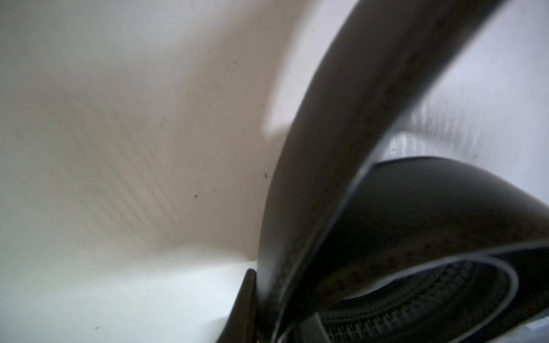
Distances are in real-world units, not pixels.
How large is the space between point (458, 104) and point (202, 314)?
165mm

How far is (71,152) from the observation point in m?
0.064

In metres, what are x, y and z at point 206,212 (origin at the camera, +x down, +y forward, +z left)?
(0.017, 0.084, 0.029)

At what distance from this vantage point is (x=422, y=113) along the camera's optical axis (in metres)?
0.076

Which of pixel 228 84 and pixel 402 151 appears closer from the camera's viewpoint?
pixel 228 84

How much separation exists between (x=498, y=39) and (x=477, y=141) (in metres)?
0.038

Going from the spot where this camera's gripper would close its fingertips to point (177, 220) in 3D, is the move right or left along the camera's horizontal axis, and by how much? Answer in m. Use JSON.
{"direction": "left", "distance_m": 0.042}

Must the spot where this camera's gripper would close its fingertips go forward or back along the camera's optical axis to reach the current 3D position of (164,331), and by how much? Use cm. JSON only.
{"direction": "forward", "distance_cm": 2.6}

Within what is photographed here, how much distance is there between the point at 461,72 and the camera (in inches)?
2.76

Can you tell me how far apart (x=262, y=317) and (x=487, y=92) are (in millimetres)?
116

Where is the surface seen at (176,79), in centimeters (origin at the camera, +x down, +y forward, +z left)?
(-2.6, 5.8, 2.9)

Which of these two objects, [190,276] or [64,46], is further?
[190,276]

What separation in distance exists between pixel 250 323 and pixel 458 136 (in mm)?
108

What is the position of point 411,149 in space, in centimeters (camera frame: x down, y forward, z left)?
(-0.9, 8.3, -5.9)

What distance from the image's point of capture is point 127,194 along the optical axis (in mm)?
74

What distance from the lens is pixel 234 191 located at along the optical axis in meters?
0.081

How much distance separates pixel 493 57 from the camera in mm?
69

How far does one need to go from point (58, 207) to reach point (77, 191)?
0.43 inches

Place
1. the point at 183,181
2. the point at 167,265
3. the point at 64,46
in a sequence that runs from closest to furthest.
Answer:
the point at 64,46 < the point at 183,181 < the point at 167,265

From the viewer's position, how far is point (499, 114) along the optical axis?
80 millimetres

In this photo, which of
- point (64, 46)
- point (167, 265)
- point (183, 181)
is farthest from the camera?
point (167, 265)

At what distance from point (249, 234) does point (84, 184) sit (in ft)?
0.219

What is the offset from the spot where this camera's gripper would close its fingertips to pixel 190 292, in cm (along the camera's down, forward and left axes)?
(1.4, 1.2, 4.7)

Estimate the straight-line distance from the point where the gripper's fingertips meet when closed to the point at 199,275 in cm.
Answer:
4.0

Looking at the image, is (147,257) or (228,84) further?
(147,257)

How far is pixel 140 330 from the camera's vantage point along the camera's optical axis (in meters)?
0.117

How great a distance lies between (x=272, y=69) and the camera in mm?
61
